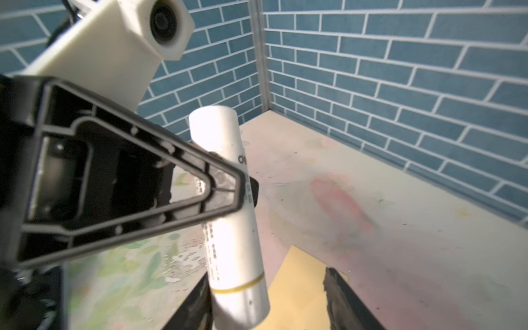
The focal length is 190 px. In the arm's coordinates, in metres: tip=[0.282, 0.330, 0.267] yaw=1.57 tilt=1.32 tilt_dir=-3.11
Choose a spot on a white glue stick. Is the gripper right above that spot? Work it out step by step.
White glue stick: at (235, 266)
Where the gripper would land: (266, 279)
Error right in the image ≈ -0.009 m
Error up in the image ≈ -0.004 m
Image right, in the arm's axes = (cos(yaw), sin(yaw)) = (cos(1.57), sin(1.57)) = (0.001, 1.000)
Image up, in the arm's axes = (-sin(yaw), cos(yaw)) = (-1.000, 0.001)
Move = error right × image right + error up × image up = -0.009 × (0.001, 1.000) + (-0.004) × (-1.000, 0.001) = (0.004, -0.009) m
Target = tip + move = (0.282, 0.330) + (0.004, -0.009) = (0.286, 0.321) m
Length of the move = √(0.004² + (-0.009)²) = 0.010 m
Lined up (within 0.02 m)? 0.010 < 0.02, so yes
